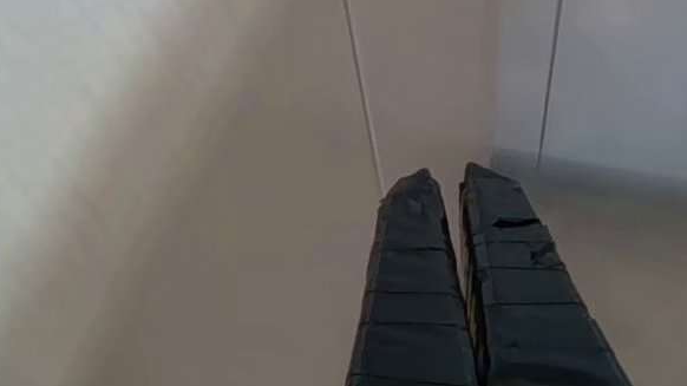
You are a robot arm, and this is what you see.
The spot at pixel [11, 267] and the spot at pixel [442, 17]: which one is nearer to the camera?
=> the spot at pixel [11, 267]
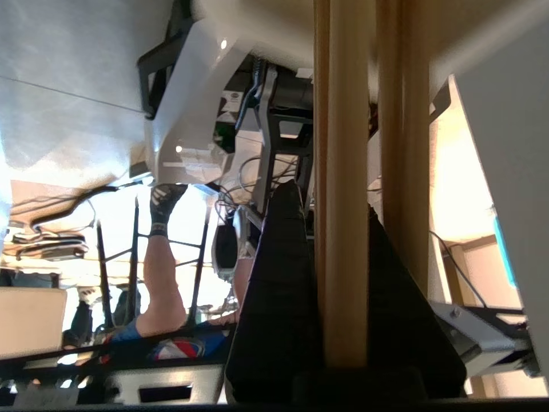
The spot at pixel [95, 222] and the spot at pixel [51, 82]: which one is nearer to the camera?
=> the spot at pixel [51, 82]
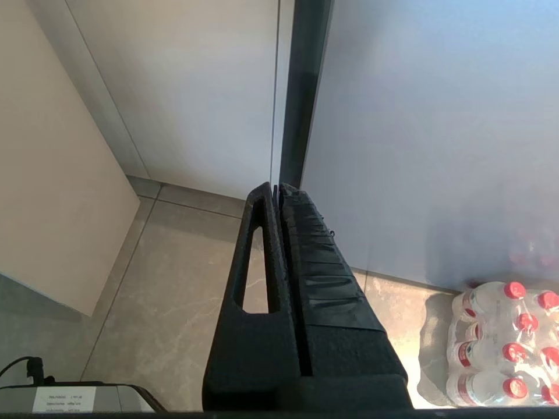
The spot at pixel [456, 241] and the spot at pixel [102, 55]: which one is nearer to the camera?
=> the spot at pixel [102, 55]
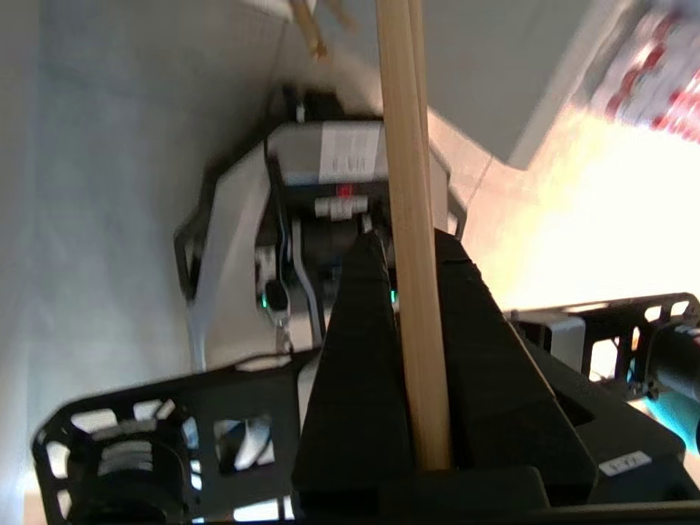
The spot at pixel [292, 281] and the spot at pixel [660, 248]: which one is nearer to the camera?
=> the spot at pixel [292, 281]
